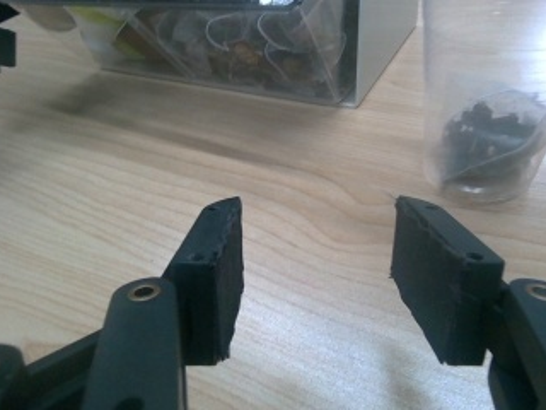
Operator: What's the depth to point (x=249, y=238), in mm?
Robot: 177
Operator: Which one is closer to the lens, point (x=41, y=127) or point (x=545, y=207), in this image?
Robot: point (x=545, y=207)
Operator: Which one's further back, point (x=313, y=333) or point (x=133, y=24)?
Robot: point (x=133, y=24)
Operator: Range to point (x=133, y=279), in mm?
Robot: 174
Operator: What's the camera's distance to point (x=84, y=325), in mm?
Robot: 162
